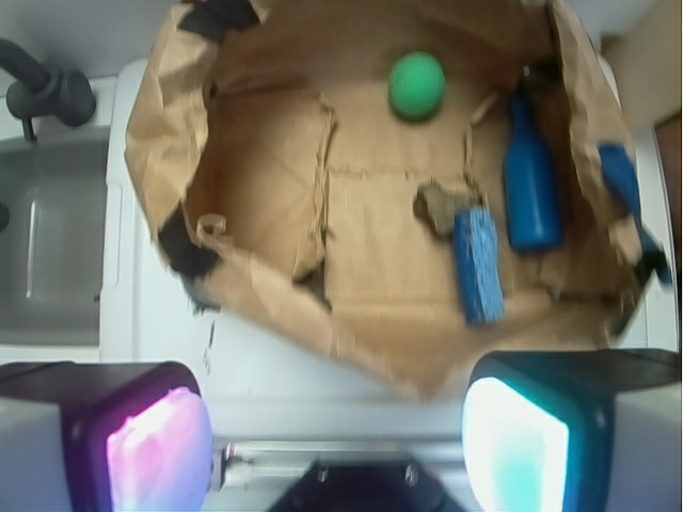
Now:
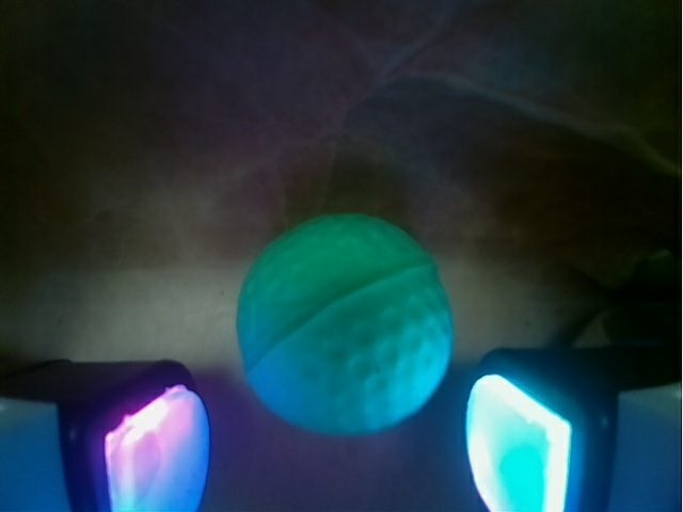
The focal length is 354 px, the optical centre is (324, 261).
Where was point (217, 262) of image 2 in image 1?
[375, 81]
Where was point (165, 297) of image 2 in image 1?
[359, 92]
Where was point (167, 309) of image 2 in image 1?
[360, 96]
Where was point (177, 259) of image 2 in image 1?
[363, 80]
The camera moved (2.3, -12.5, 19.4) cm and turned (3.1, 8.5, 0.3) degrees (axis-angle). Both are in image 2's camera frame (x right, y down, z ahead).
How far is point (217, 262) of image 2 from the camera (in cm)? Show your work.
Same point in image 1: (375, 81)
Lens distortion: small
With the camera's turn undone = (375, 81) rotated by (-3.1, -8.5, -0.3) degrees = (321, 106)
Shift in y = 106 - 262 = -156 px
Pixels from centre = 106 - 261 = -155 px
Depth = (focal length * move down - pixels from centre * move ahead) / shift = (354 * (-12.5) - (-155) * 19.4) / (-156) = (-4425 - (-3007)) / (-156) = -1418 / (-156) = 9.1 cm
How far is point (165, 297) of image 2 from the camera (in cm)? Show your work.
Same point in image 1: (359, 92)
Lens distortion: small
With the camera's turn undone = (359, 92) rotated by (-3.1, -8.5, -0.3) degrees = (305, 115)
Shift in y = 115 - 297 = -182 px
Pixels from centre = 115 - 261 = -146 px
Depth = (focal length * move down - pixels from centre * move ahead) / shift = (354 * (-12.5) - (-146) * 19.4) / (-182) = (-4425 - (-2832.4)) / (-182) = -1592.6 / (-182) = 8.8 cm
